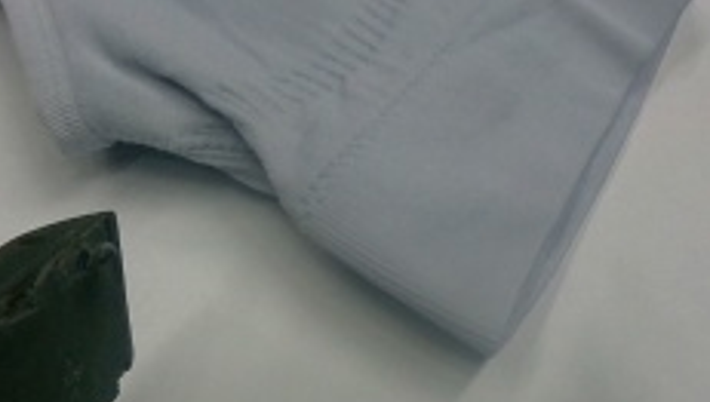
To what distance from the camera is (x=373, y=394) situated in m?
0.159

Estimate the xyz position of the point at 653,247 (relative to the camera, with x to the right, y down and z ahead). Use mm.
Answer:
(84, 13, 182)

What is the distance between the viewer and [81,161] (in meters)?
0.216

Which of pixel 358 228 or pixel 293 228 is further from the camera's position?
pixel 293 228

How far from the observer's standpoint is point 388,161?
0.583 feet

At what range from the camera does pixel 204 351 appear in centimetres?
16.9

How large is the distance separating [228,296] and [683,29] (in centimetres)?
19.3

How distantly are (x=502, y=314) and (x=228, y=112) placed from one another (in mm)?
88

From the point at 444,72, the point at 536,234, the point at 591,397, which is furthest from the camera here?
the point at 444,72

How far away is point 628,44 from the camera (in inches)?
8.87

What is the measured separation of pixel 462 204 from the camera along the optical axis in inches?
7.01

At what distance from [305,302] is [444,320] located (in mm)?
41

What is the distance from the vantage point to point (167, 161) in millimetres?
214

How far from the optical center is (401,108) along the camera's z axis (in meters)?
0.190

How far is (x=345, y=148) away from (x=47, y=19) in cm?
10.0

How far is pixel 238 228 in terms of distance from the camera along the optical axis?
0.639ft

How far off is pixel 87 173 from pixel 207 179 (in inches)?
1.51

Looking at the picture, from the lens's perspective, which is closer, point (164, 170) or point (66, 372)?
point (66, 372)

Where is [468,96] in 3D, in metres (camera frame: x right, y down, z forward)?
(0.034, -0.031, 0.200)

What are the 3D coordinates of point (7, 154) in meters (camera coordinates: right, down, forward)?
(-0.111, -0.015, 0.220)

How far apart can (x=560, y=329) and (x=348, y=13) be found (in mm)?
114

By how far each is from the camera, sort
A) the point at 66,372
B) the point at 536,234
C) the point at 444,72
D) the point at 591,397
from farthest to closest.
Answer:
the point at 444,72 → the point at 536,234 → the point at 591,397 → the point at 66,372
